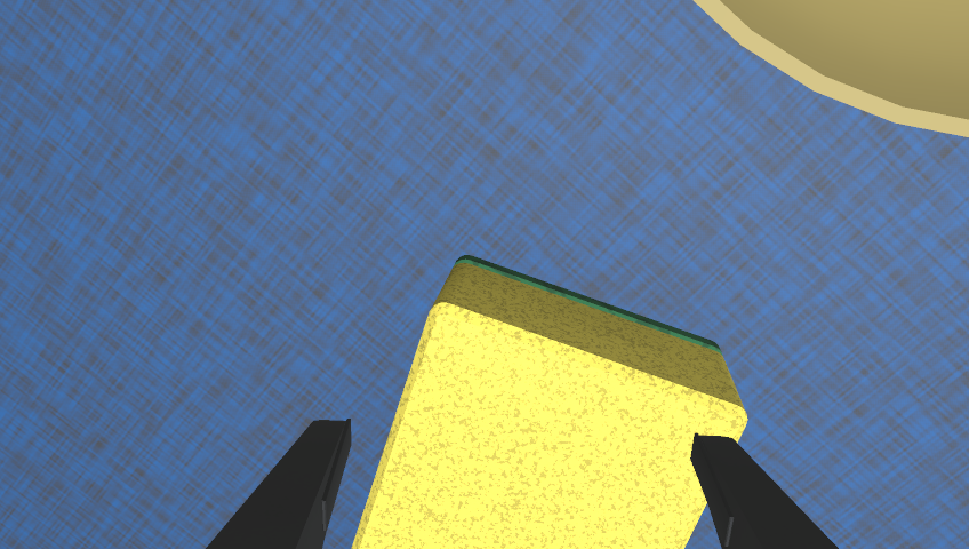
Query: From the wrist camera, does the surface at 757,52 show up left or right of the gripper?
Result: right
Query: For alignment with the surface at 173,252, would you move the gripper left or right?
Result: left
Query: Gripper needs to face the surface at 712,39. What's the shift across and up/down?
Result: 45 millimetres to the right; 72 millimetres up
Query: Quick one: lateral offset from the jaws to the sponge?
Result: 6 millimetres to the right
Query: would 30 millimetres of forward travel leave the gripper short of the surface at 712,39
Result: yes
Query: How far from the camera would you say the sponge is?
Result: about 178 millimetres
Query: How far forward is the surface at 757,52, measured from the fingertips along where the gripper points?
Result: about 10 millimetres
